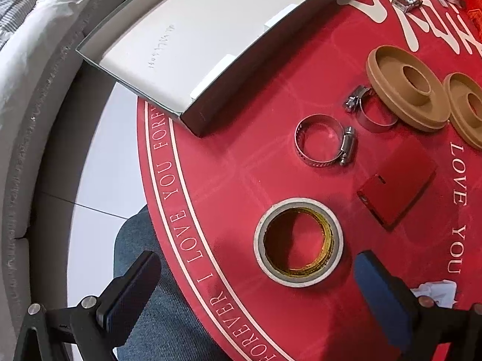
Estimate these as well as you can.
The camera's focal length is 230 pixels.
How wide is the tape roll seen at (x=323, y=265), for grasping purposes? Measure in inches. 1.9
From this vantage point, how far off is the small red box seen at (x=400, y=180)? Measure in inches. 5.3
